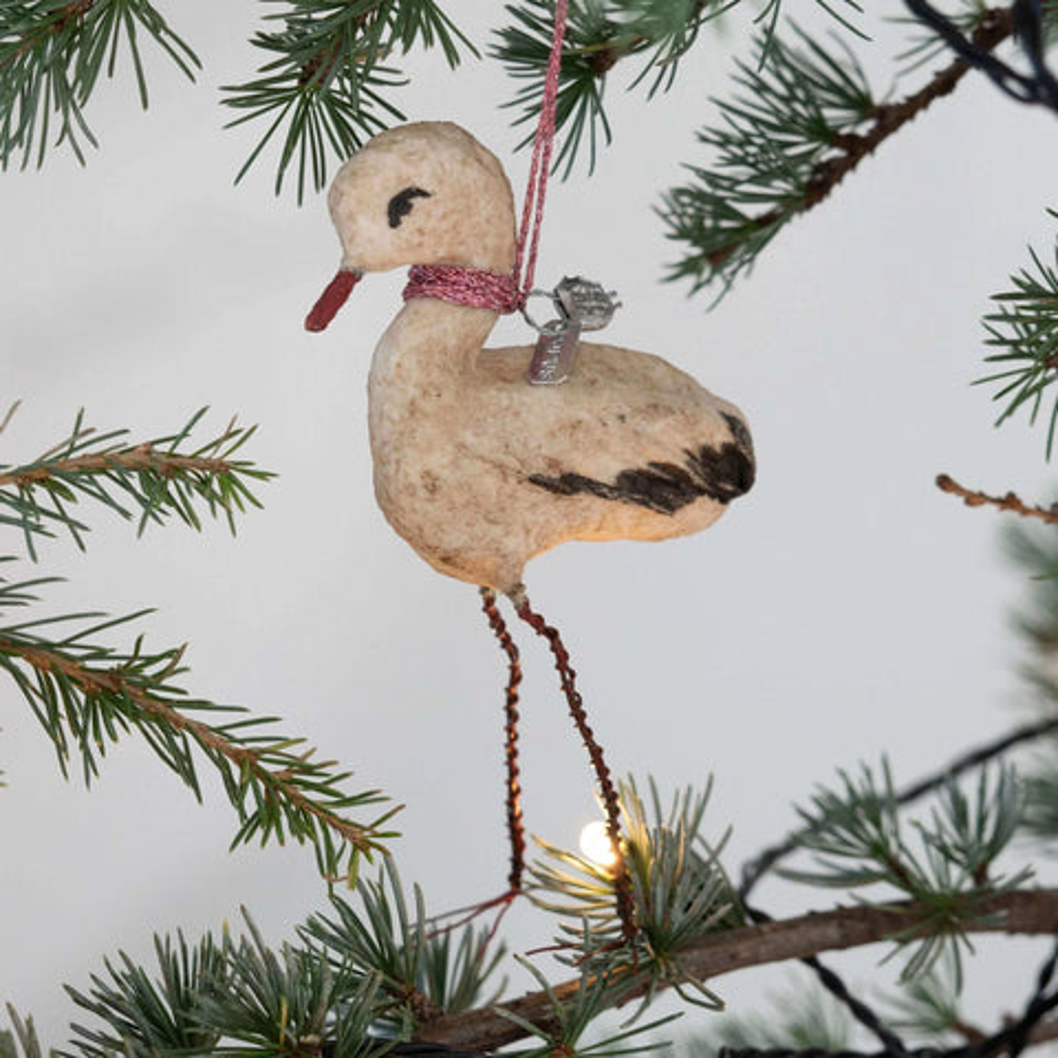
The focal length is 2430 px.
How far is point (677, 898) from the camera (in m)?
0.378
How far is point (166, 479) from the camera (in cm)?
37.2
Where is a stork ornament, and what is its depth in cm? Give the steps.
Pixel: (505, 426)
Edge pixels: (393, 128), (631, 935)
Size in the image = sqrt((631 - 393)^2 + (935 - 128)^2) = 841 px
Physical size ≈ 13.1 cm
Depth = focal length * physical size / size in the image = 2430 * 13.1 / 841 = 37.9 cm
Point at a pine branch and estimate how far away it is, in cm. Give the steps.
Pixel: (787, 150)
Edge pixels: (668, 270), (990, 9)
Size in the image = sqrt((990 - 668)^2 + (270 - 9)^2) = 414 px
Physical size ≈ 8.0 cm
Depth = focal length * physical size / size in the image = 2430 * 8.0 / 414 = 47.0 cm
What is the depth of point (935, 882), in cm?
36.5
